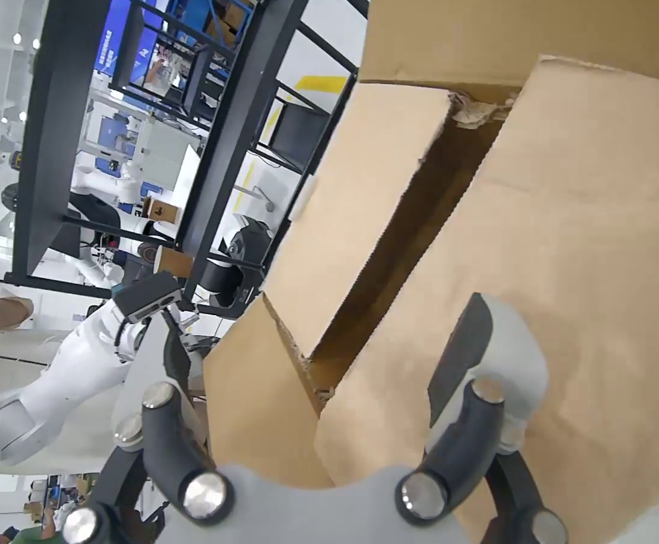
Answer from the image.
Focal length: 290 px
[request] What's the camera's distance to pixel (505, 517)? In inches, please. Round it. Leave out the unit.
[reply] 3
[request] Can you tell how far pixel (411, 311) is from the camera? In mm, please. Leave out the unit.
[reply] 157
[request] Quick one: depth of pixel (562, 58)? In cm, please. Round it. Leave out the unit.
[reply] 13
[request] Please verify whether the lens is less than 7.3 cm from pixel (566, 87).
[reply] No.
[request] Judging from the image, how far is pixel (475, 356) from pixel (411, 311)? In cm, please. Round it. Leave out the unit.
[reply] 8
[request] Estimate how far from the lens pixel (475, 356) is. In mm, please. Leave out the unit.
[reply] 79
